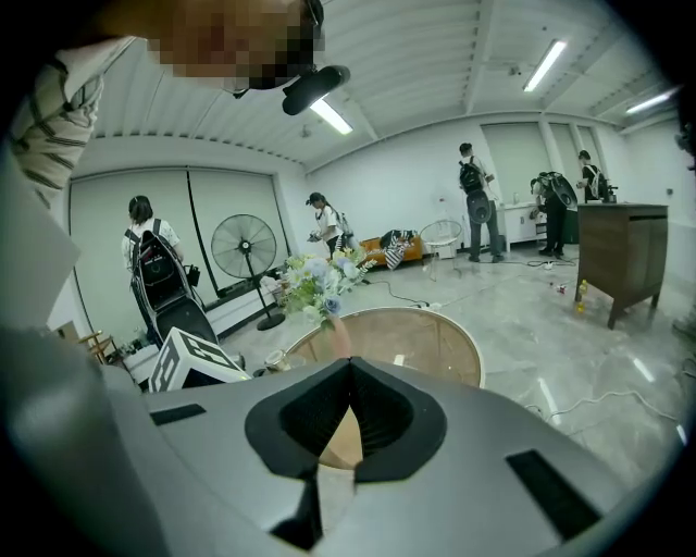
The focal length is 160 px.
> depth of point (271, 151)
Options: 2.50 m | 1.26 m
2.50 m
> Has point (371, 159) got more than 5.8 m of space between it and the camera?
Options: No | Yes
No
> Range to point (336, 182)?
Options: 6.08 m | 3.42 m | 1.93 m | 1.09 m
3.42 m
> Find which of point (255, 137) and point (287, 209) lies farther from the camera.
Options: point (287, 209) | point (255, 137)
point (287, 209)
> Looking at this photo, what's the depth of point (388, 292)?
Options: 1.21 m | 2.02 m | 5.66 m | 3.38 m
2.02 m
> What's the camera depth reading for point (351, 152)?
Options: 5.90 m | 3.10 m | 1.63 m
3.10 m
